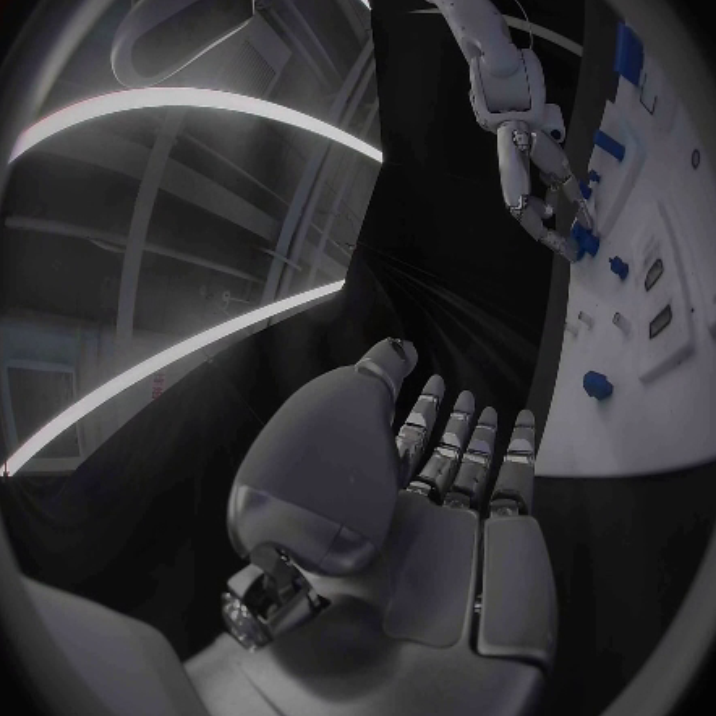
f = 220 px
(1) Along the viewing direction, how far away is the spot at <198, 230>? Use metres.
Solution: 1.609 m
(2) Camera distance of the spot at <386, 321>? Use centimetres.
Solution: 114.3 cm
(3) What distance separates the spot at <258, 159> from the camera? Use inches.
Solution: 71.1 in
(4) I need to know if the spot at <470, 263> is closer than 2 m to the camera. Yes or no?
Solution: yes
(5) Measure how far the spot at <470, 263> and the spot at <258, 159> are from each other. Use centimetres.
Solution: 216.8 cm
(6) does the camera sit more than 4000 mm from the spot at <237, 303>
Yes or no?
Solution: no
